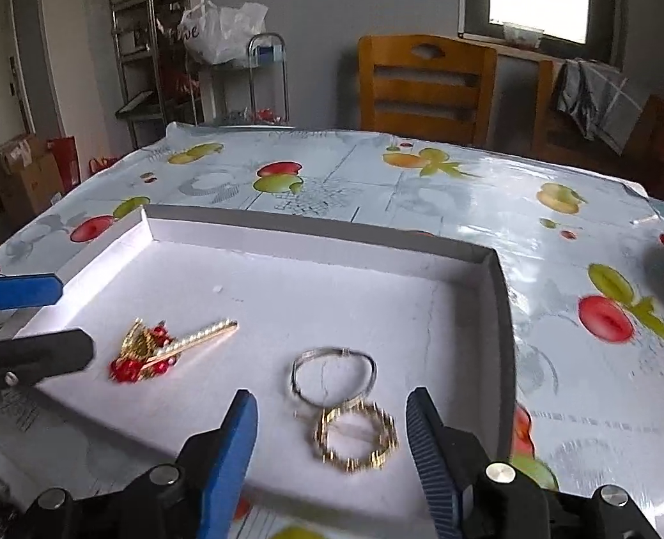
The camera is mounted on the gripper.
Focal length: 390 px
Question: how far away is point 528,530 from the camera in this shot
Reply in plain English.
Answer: Depth: 5.5cm.

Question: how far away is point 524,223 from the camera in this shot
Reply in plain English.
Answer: Depth: 36.1cm.

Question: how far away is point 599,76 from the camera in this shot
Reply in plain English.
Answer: Depth: 80.1cm.

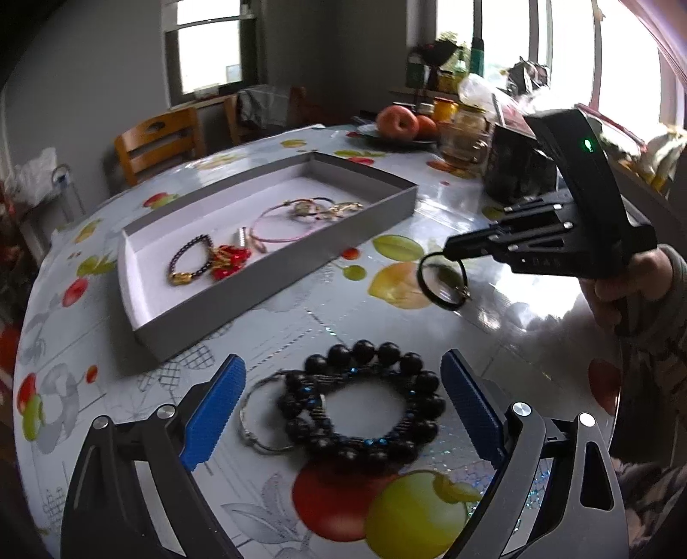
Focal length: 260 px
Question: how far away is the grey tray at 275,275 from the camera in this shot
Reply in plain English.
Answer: Depth: 18.8cm.

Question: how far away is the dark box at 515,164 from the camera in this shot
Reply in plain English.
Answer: Depth: 28.8cm.

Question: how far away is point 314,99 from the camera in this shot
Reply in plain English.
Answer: Depth: 127.4cm.

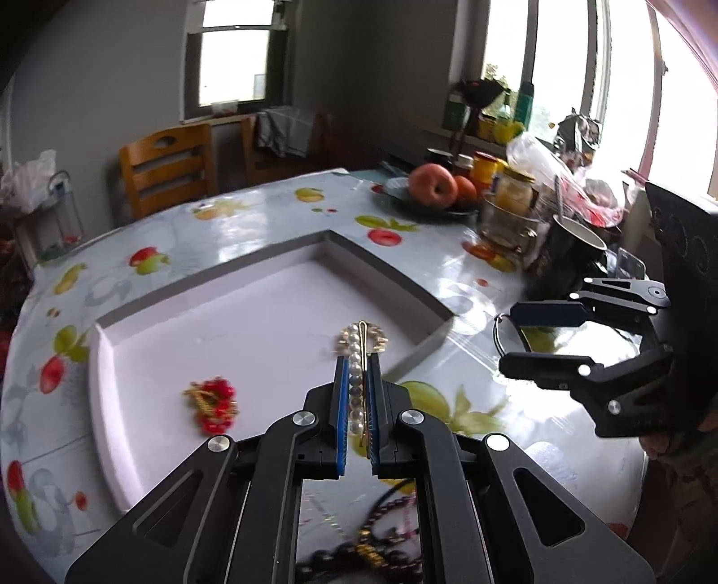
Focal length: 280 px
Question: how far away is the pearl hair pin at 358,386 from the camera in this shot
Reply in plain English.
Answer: Depth: 12.5cm.

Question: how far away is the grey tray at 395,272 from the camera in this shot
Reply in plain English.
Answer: Depth: 28.2cm.

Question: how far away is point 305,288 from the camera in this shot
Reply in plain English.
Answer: Depth: 29.7cm.

